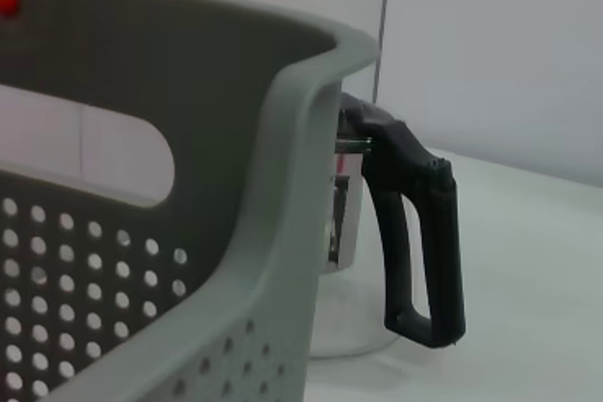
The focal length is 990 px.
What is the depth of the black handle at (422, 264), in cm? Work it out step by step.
Real size ≈ 10.9 cm
Edge pixels: (392, 118), (440, 347)
Size in pixels = √((440 - 392)² + (347 - 118)²) = 234 px
Depth = focal length × real size / size in pixels = 990 × 10.9 / 234 = 46.1 cm
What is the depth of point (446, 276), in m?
0.461
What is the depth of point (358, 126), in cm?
45.9
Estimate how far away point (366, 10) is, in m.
0.828
